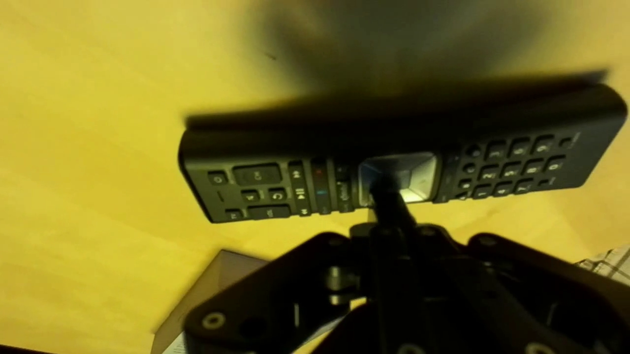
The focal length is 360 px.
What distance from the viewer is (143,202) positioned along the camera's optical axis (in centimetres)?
20.2

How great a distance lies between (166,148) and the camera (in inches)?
6.86

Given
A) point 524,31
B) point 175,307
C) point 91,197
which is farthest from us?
point 175,307

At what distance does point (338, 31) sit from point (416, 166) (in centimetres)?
6.3

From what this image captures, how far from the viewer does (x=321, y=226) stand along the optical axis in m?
0.227

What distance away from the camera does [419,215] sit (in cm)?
22.4

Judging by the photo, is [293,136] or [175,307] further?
[175,307]

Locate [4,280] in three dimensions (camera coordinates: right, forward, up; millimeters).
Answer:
(-223, 258, -73)

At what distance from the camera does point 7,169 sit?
0.593 feet

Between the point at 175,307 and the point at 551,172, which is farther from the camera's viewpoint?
the point at 175,307

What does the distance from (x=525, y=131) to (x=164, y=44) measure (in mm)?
145

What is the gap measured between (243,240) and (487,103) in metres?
0.162

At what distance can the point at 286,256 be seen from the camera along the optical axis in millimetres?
112

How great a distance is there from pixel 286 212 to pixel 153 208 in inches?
3.43

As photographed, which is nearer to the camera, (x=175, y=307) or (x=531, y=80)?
(x=531, y=80)

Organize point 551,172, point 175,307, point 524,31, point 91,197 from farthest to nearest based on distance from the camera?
point 175,307 > point 91,197 > point 551,172 > point 524,31

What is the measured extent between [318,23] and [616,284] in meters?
0.123

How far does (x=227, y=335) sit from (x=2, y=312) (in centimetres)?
32.6

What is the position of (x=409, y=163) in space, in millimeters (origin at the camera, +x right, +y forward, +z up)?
(39, 151, 6)

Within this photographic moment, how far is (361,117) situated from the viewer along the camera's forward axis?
16.5cm

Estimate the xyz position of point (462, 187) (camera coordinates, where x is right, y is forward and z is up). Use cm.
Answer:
(6.5, 16.2, -0.4)

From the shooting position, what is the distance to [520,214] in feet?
0.751

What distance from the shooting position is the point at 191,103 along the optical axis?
15.6 centimetres
